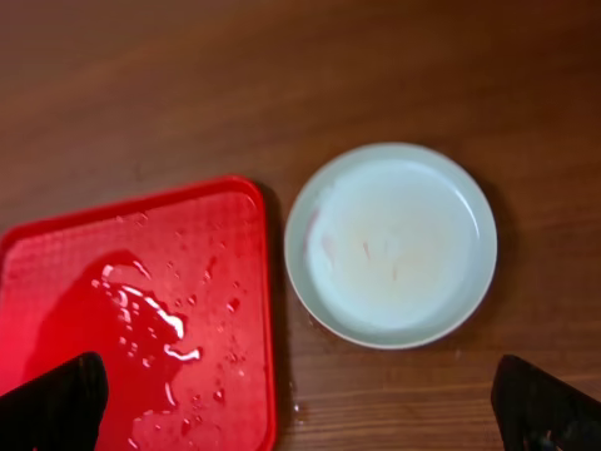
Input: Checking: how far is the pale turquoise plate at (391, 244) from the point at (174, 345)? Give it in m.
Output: ~0.245 m
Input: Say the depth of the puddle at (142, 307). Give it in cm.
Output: ~44.9 cm
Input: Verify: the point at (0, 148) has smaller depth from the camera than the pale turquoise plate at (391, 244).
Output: No
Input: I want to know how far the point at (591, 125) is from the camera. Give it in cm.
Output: ~36.1 cm
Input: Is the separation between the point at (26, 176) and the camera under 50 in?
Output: Yes
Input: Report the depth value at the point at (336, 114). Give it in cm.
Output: ~44.7 cm
